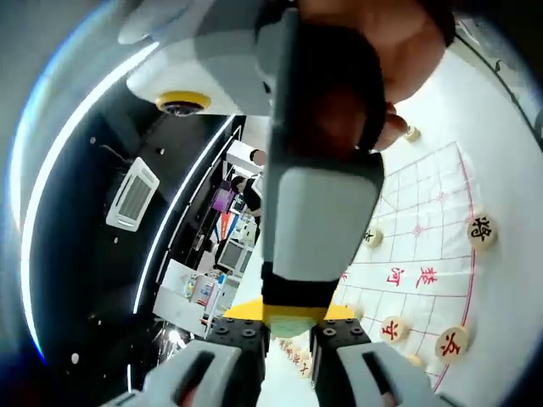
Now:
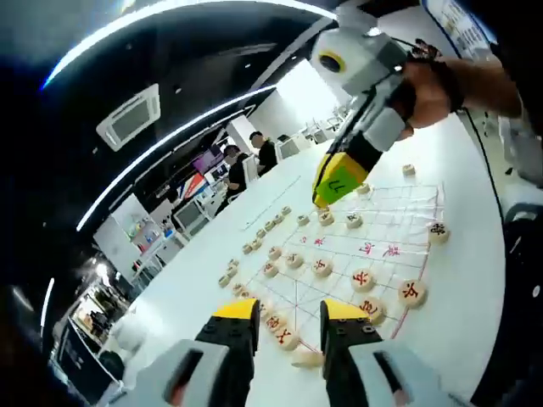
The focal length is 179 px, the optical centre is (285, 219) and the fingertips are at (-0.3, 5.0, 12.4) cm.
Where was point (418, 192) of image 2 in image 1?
[437, 162]
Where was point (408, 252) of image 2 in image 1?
[447, 274]
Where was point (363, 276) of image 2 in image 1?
[393, 328]
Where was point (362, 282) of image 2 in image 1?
[393, 336]
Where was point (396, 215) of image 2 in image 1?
[421, 214]
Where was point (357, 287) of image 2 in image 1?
[388, 341]
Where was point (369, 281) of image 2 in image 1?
[401, 332]
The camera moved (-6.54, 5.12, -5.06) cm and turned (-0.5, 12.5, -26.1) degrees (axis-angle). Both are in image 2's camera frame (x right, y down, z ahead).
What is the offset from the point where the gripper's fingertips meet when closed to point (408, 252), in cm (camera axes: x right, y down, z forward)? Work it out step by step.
In image 1: (447, 274)
Lens distortion: too large to triangulate
Estimated depth: about 16.3 cm
Right of the camera: about 13.8 cm
Down from the camera: about 3.7 cm
From the fingertips = (right, down, depth) - fingertips = (13.8, 3.7, 16.3) - (-0.3, 5.0, 12.4) = (14.1, -1.3, 3.9) cm
Is that point where the fingertips would close? no
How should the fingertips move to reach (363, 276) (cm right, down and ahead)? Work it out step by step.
In image 1: (393, 328)
Lens distortion: large, but it has little effect on this depth
Without the rotation = (393, 328) rotated by (0.5, -12.5, 26.1) degrees = (294, 344)
Disparity in x = 294 - 363 = -69 px
Pixels from centre = 294 - 285 = 9 px
Depth = (focal length * move right - pixels from centre * move ahead) / disparity = (179 * (-6.54) - 9 * (-5.06)) / (-69) = (-1170.66 - (-45.54)) / (-69) = -1125.12 / (-69) = 16.3 cm
Right of the camera: about 7.9 cm
Down from the camera: about 5.8 cm
From the fingertips = (right, down, depth) - fingertips = (7.9, 5.8, 16.3) - (-0.3, 5.0, 12.4) = (8.2, 0.8, 3.9) cm
Is that point where the fingertips would close? no
